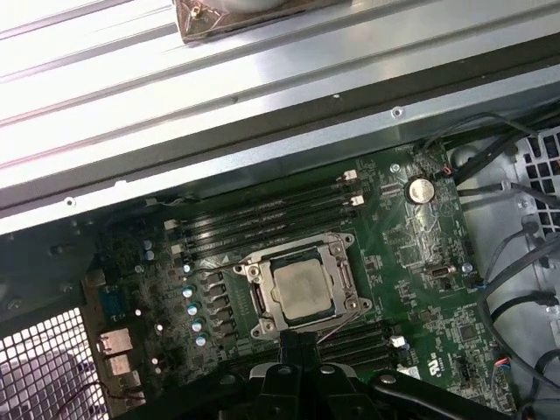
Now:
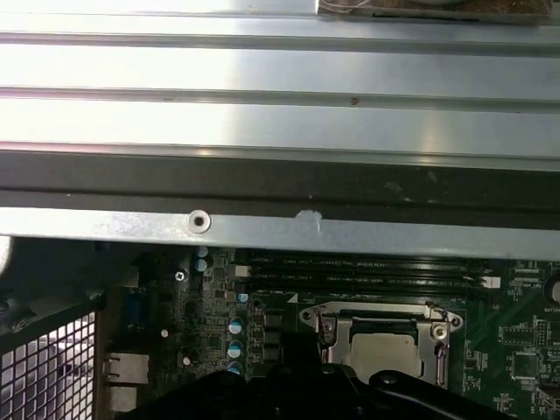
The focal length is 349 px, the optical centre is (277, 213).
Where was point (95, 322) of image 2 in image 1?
[81, 314]
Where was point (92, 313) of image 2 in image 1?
[76, 308]
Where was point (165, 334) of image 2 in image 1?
[139, 313]
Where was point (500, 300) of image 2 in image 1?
[377, 212]
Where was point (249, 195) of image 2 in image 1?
[89, 182]
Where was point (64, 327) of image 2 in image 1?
[54, 319]
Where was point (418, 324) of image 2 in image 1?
[319, 248]
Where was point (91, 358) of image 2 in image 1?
[85, 340]
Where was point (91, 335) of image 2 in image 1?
[80, 324]
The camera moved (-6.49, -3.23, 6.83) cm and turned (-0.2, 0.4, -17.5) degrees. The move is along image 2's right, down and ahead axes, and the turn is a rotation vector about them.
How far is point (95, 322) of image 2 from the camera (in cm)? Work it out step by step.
In image 1: (81, 314)
Lens distortion: small
Corrected for the turn = (81, 314) rotated by (0.2, -0.4, 17.5) degrees = (57, 249)
Parallax in y = 249 - 322 = -73 px
Pixels from centre = 249 - 213 = 36 px
Depth = (focal length · move down - pixels from centre · move ahead) / parallax = (349 · (-3.23) - 36 · 6.83) / (-73) = (-1127.27 - 245.88) / (-73) = -1373.15 / (-73) = 18.8 cm
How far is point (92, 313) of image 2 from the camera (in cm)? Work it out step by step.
In image 1: (76, 308)
Lens distortion: small
Corrected for the turn = (76, 308) rotated by (0.2, -0.4, 17.5) degrees = (54, 242)
Parallax in y = 242 - 313 = -71 px
Pixels from centre = 242 - 213 = 29 px
Depth = (focal length · move down - pixels from centre · move ahead) / parallax = (349 · (-3.23) - 29 · 6.83) / (-71) = (-1127.27 - 198.07) / (-71) = -1325.34 / (-71) = 18.7 cm
